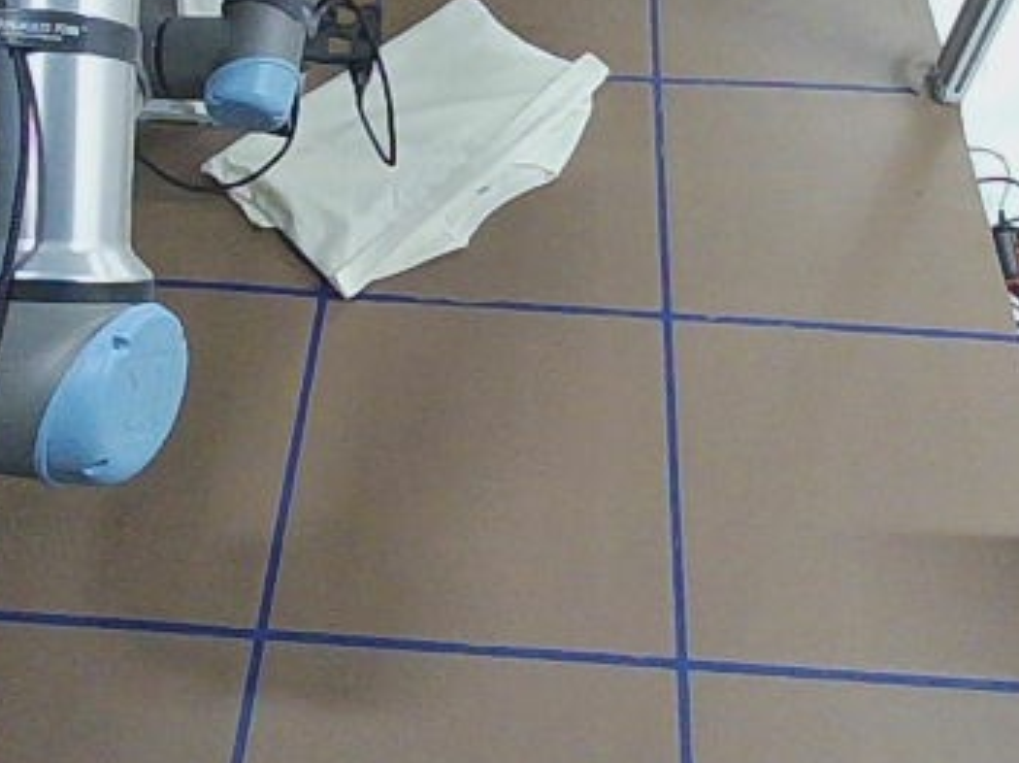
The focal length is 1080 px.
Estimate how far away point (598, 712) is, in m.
0.977
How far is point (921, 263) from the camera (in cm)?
127.6
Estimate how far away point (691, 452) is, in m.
1.133
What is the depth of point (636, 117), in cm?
141.6
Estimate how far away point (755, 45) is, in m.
1.504
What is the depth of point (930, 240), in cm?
129.9
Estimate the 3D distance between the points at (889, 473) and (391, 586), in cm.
52.8
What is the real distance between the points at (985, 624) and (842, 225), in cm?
50.1
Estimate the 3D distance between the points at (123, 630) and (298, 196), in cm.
54.0
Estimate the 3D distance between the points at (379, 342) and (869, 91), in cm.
75.8
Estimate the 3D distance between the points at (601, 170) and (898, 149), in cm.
38.9
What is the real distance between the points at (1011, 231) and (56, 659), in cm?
122.9
